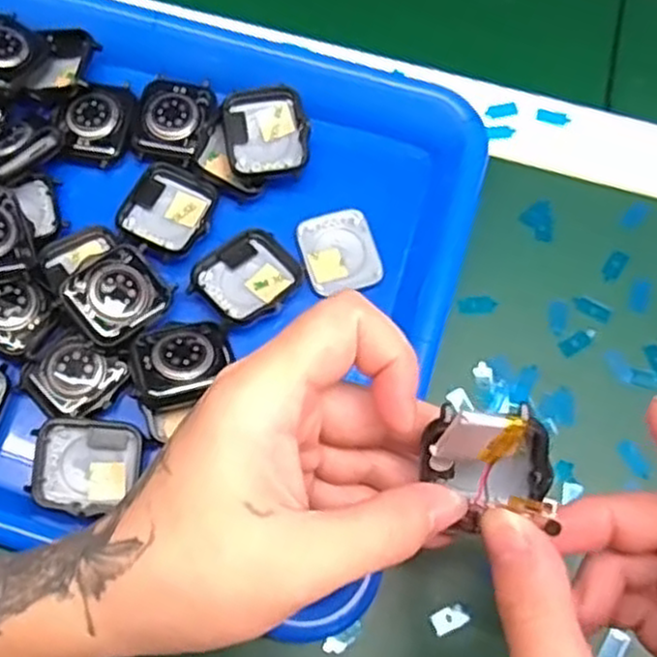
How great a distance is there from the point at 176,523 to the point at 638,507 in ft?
0.445

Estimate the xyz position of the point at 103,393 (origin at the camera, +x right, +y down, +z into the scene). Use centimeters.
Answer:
(-9.6, 2.8, 30.6)

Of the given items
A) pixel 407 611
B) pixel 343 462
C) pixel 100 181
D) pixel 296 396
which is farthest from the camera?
pixel 100 181

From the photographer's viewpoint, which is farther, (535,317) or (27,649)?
(535,317)

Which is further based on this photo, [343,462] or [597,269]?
[597,269]

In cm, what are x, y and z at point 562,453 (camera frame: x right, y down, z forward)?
(10.1, 5.5, 33.6)

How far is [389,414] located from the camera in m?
0.223

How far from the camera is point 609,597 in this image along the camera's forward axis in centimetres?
23.6

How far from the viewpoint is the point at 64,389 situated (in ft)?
0.993

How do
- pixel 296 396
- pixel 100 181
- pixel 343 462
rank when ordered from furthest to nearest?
pixel 100 181 → pixel 343 462 → pixel 296 396

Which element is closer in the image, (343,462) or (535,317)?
(343,462)

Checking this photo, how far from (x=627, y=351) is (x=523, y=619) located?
0.553 ft

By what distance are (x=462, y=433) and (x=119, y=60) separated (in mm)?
256

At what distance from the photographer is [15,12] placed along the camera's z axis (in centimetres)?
35.6

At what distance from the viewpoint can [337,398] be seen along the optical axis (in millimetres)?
235

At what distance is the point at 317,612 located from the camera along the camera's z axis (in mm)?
274

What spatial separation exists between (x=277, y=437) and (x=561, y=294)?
7.60 inches

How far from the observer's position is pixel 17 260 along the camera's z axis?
30.7 cm

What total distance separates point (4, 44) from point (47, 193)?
7.4 centimetres

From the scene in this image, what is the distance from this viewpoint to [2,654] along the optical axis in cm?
21.3

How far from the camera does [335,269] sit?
1.120 feet

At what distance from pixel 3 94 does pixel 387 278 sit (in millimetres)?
199

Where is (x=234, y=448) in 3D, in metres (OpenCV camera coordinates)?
(-0.027, 0.034, 0.207)
